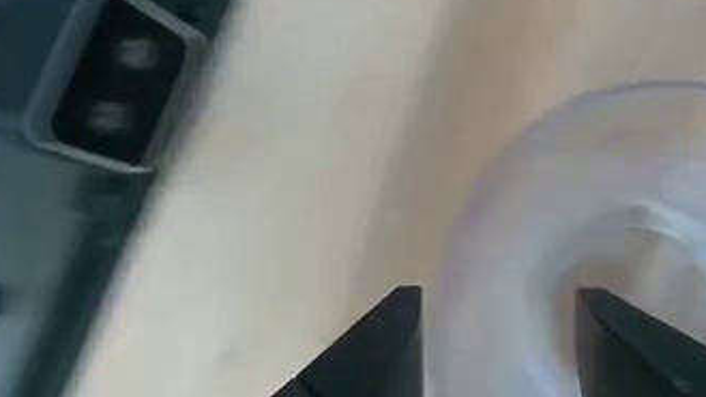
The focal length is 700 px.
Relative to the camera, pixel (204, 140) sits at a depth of 22.1 cm.
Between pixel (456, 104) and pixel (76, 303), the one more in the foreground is pixel (456, 104).
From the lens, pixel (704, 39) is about 17.7 cm away.
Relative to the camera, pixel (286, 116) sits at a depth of 21.3 cm.
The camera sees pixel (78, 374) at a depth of 22.3 cm.
